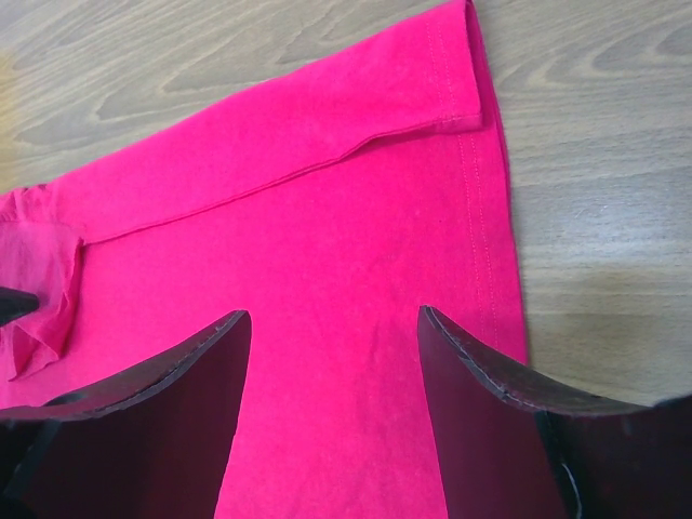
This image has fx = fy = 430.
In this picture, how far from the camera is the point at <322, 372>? It's roughly 284 millimetres from the lens.
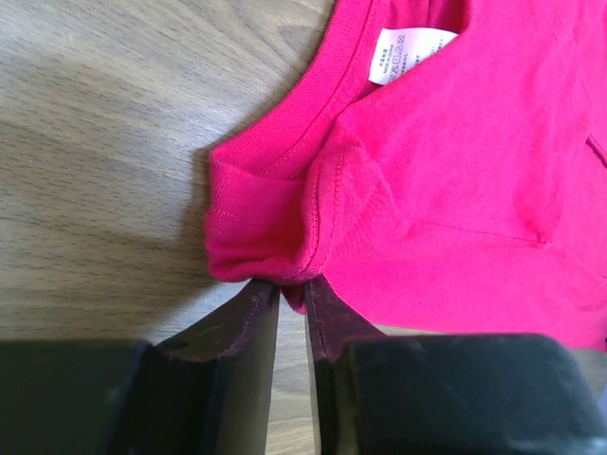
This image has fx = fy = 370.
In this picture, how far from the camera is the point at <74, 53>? It's roughly 105 millimetres from the lens.
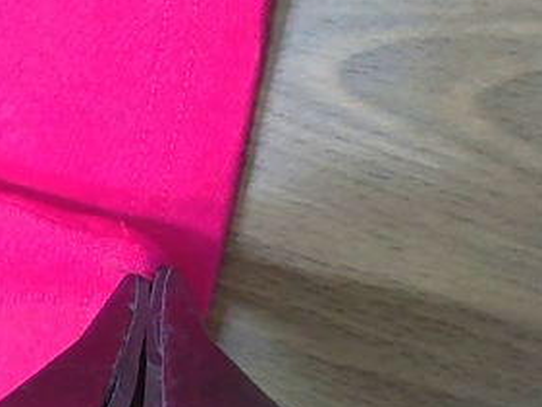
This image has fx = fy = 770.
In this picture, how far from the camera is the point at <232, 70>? It's roughly 153 millimetres from the lens.
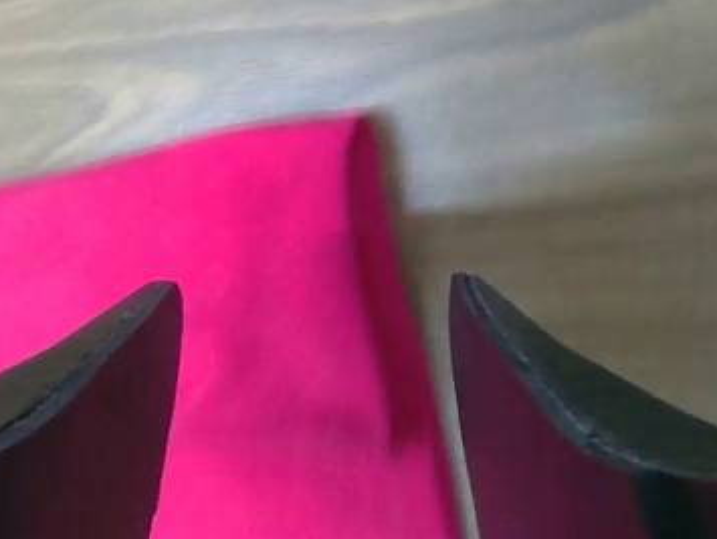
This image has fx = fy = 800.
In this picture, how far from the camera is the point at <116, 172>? It's roughly 200 millimetres from the lens.
